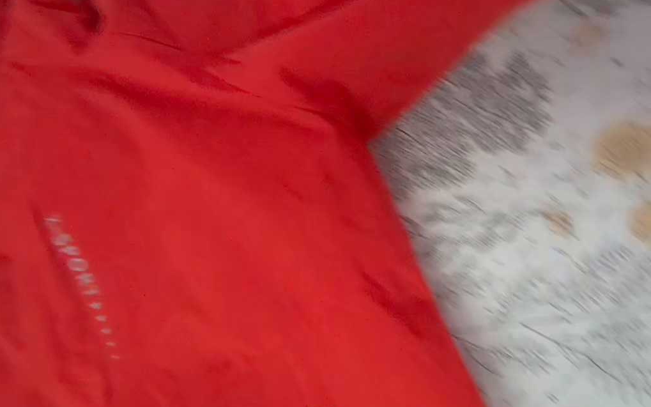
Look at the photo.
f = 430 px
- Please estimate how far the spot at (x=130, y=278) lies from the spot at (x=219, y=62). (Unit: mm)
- about 139 mm
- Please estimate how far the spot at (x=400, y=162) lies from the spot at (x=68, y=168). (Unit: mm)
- about 220 mm
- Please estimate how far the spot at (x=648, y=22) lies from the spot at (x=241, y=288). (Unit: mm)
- about 275 mm
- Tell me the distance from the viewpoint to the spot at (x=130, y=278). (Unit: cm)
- about 27.8 cm
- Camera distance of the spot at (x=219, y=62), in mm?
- about 260 mm
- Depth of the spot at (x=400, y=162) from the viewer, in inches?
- about 10.6 in
